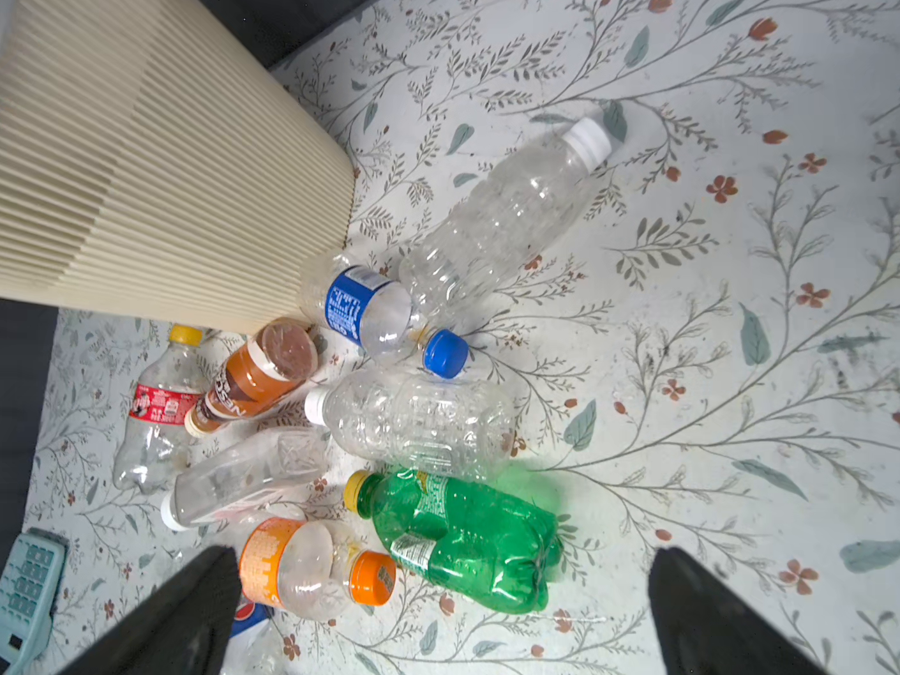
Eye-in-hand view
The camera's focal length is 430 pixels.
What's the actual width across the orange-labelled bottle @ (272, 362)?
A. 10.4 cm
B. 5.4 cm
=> B
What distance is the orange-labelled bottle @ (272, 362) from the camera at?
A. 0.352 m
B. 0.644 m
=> A
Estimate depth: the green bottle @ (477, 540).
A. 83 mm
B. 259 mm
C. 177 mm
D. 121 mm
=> B
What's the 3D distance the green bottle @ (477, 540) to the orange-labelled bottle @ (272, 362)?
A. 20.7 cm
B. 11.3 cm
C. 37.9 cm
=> A
